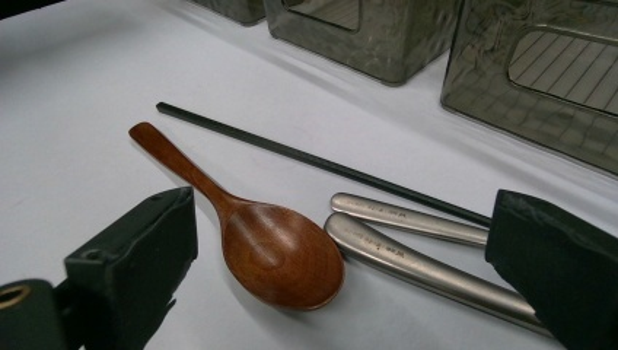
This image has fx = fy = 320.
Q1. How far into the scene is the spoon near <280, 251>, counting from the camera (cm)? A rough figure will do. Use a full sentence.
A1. The camera depth at the spoon near <280, 251> is 13 cm.

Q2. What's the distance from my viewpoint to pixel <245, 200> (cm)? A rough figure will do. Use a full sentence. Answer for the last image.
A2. Pixel <245, 200> lies at roughly 16 cm from the camera.

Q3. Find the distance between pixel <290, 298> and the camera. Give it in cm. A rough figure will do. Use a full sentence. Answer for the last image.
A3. From where the picture was taken, pixel <290, 298> is about 12 cm away.

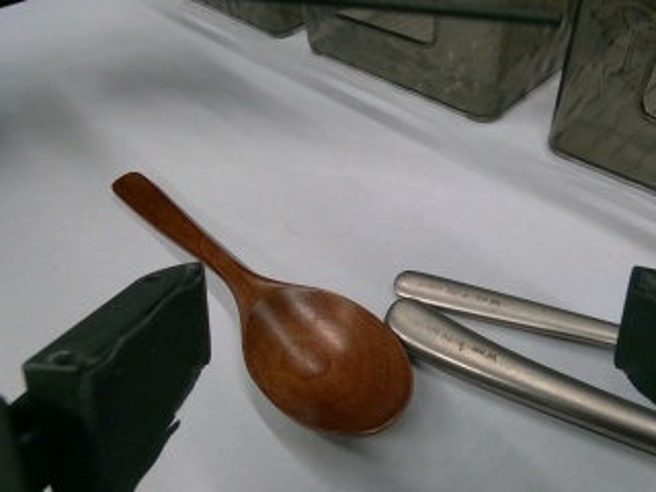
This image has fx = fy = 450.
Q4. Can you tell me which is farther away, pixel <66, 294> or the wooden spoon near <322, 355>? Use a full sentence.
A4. Of pixel <66, 294> and the wooden spoon near <322, 355>, the more remote from the camera is pixel <66, 294>.

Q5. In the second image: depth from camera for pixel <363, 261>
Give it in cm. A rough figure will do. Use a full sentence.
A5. The distance between the camera and pixel <363, 261> comes out to 18 cm.

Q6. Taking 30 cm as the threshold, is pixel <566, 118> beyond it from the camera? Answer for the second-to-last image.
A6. Nope

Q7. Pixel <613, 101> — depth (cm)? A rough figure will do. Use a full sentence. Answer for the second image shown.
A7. Along the camera's viewing axis, pixel <613, 101> is 16 cm out.

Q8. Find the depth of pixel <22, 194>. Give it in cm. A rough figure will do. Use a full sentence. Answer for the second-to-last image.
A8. The camera is separated from pixel <22, 194> by 20 cm.

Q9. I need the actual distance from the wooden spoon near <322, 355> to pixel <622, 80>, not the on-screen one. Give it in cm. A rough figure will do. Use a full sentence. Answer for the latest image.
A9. The wooden spoon near <322, 355> and pixel <622, 80> sit about 15 cm from each other.

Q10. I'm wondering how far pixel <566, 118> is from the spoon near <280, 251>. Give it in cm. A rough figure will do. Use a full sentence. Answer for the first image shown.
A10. Pixel <566, 118> lies at a distance from the spoon near <280, 251> of about 15 cm.

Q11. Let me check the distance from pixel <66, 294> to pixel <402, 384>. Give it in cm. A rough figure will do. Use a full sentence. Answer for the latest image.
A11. Going straight from pixel <66, 294> to pixel <402, 384> covers 15 cm.

